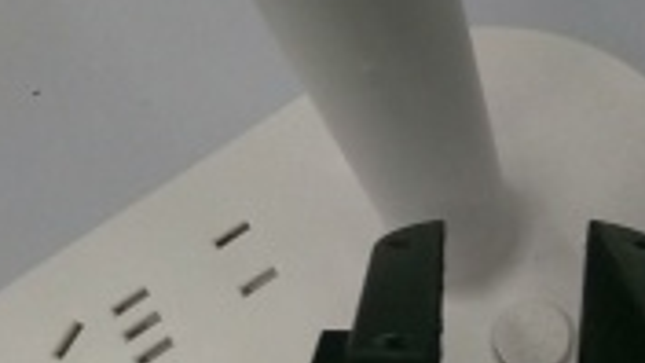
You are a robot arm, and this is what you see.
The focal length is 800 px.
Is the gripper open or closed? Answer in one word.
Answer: Open
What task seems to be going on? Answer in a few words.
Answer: Possibly reaching for a round, button-like disc
From this vantage point, how far off is the surface at (89,247) in millimetres? Tell me briefly.
Answer: Maybe 178 millimeters.
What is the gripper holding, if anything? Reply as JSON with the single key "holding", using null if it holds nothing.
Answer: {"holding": null}
